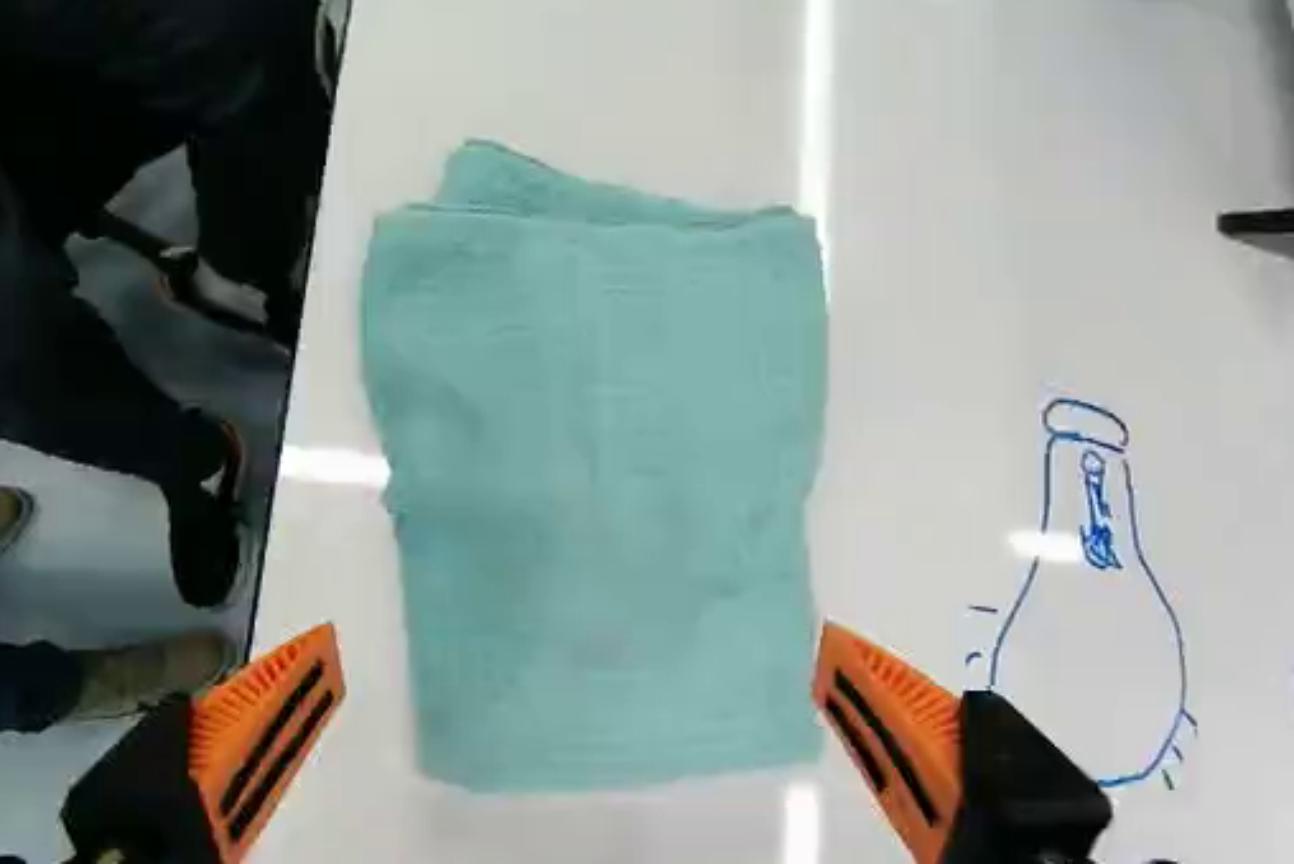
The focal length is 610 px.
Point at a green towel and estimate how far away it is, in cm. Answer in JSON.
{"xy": [599, 355], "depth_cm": 24.1}
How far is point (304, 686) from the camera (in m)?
0.161
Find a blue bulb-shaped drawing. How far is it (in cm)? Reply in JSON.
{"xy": [1086, 658], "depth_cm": 25.7}
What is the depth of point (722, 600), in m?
0.237
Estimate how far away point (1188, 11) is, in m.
0.330
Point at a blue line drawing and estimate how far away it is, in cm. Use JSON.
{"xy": [1101, 449], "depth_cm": 27.7}
